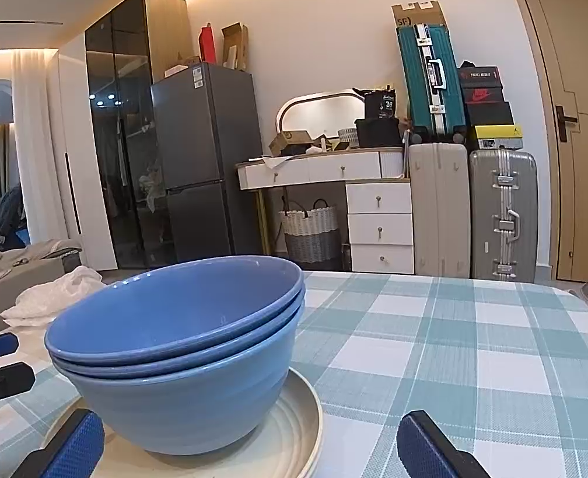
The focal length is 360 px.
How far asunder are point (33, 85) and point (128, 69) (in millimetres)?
1212

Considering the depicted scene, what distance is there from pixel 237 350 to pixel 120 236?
3568 mm

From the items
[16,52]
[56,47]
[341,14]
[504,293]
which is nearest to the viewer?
[504,293]

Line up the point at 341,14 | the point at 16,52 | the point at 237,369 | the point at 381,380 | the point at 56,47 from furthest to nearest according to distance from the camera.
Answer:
the point at 56,47
the point at 16,52
the point at 341,14
the point at 381,380
the point at 237,369

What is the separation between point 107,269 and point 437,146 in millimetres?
3222

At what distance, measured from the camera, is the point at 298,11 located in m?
2.465

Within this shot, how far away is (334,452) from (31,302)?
1114mm

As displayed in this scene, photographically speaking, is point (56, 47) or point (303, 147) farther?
point (56, 47)

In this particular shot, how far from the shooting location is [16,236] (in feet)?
9.855

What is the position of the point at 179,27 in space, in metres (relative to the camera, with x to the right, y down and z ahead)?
(-0.931, -1.992, 2.728)

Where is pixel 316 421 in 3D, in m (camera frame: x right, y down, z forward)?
(0.019, 0.129, 0.231)

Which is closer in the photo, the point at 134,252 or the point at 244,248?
the point at 244,248

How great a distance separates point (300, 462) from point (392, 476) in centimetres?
7.3

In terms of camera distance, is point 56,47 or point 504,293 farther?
point 56,47

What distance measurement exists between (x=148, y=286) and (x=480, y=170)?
2019 millimetres

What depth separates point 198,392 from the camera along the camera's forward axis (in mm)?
172

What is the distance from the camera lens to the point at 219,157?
2.423m

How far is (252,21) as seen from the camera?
2643 mm

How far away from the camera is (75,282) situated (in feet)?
3.064

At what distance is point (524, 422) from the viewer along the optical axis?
247mm

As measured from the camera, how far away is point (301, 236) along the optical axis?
2460 millimetres

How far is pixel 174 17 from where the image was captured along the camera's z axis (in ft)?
8.764

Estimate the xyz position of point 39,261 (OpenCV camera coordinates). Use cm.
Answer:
(-116.5, 5.0, 134.7)
